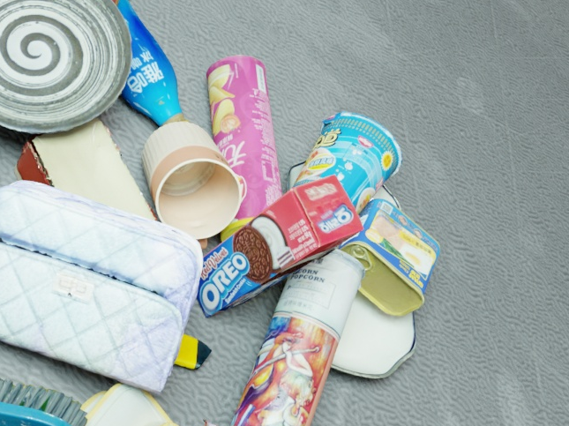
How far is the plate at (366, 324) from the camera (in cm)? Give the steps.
Edges: (301, 163), (351, 375)
Physical span across the view ~ 24.1 cm
Span in pixels = sqrt((351 - 301)**2 + (375 - 163)**2) = 218 px
Focal length ~ 810 px
Depth = focal length * physical span / span in pixels = 810 * 24.1 / 218 = 89.5 cm
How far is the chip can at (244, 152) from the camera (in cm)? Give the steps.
Edges: (228, 56), (252, 219)
Physical span across the view ~ 17.9 cm
Span in pixels = sqrt((252 - 228)**2 + (219 - 56)**2) = 165 px
Depth = focal length * physical span / span in pixels = 810 * 17.9 / 165 = 87.9 cm
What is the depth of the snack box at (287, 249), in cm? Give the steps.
Edges: (197, 297), (353, 205)
Physical span across the view ~ 16.7 cm
Span in pixels = sqrt((353 - 197)**2 + (297 - 205)**2) = 181 px
Depth = focal length * physical span / span in pixels = 810 * 16.7 / 181 = 74.7 cm
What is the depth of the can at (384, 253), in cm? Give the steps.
Edges: (354, 235), (423, 303)
Physical span across the view ~ 10.3 cm
Span in pixels = sqrt((423 - 354)**2 + (303 - 235)**2) = 97 px
Depth = focal length * physical span / span in pixels = 810 * 10.3 / 97 = 86.0 cm
